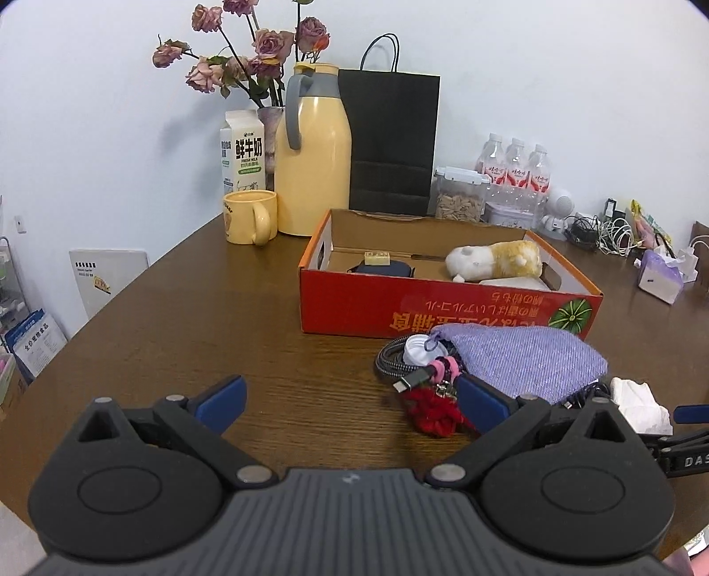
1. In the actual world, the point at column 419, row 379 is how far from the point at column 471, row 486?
162 mm
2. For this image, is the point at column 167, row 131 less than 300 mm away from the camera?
no
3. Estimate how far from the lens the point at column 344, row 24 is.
583 mm
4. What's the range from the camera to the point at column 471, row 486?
58 mm
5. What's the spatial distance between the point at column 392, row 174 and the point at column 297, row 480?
673 mm
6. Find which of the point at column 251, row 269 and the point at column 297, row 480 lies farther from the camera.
the point at column 251, row 269
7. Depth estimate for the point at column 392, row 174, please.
657 mm
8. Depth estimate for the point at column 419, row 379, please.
218 mm
